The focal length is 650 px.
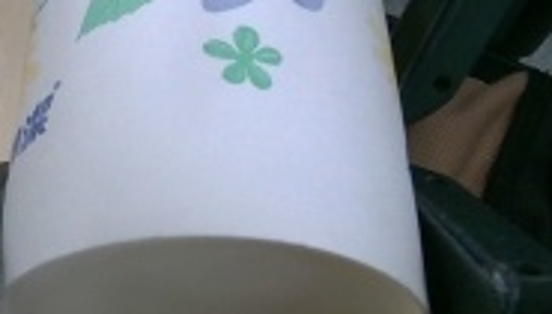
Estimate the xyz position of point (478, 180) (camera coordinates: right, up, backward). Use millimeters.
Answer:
(88, -11, -316)

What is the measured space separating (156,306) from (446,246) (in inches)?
1.27

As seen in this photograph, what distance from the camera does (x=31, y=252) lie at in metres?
0.060

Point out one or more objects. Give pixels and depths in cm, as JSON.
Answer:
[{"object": "cup", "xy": [219, 109], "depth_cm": 6.2}]

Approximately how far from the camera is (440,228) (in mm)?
78

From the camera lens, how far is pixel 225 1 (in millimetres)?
68

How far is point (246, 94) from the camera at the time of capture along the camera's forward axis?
63 millimetres

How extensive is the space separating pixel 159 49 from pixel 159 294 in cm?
2.5

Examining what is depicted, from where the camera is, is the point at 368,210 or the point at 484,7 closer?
the point at 368,210

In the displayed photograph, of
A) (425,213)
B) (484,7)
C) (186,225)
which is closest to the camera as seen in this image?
(186,225)

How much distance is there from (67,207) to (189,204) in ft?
0.040

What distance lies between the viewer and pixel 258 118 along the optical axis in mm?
63

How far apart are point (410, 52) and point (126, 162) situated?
7.2 cm

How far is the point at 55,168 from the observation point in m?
0.062

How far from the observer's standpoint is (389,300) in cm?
6.8

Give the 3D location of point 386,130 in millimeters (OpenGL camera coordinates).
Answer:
(11, 3, -74)

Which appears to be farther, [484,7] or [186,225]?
[484,7]

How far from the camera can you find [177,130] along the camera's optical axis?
0.060 meters
